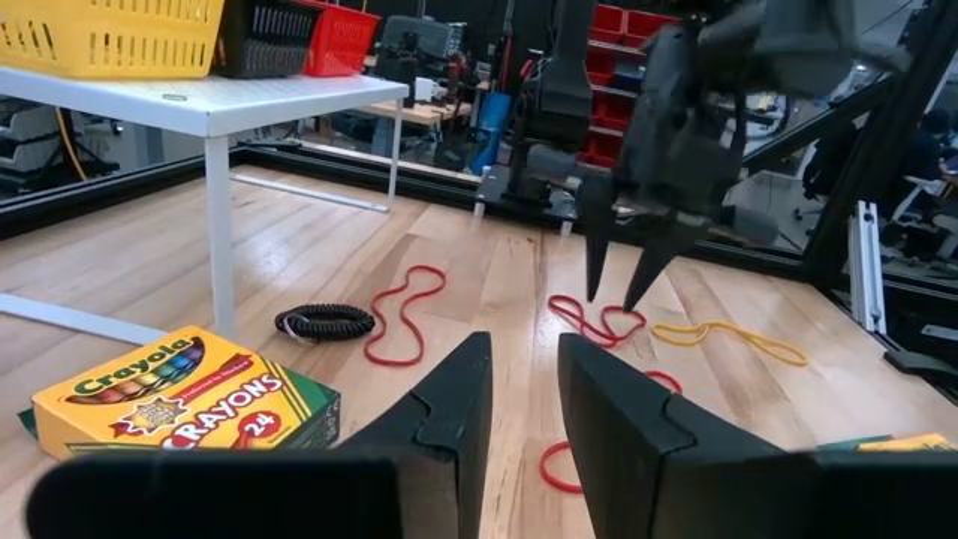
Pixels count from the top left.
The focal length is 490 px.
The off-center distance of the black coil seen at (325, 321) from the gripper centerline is 11.1cm to the left.
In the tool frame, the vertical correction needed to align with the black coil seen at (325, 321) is 7.8cm down.
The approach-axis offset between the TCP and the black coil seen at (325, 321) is 18.1cm.
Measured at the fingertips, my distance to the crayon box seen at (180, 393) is 17.2cm.
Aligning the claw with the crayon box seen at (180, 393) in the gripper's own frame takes 14.0cm to the left and 6.3cm down.
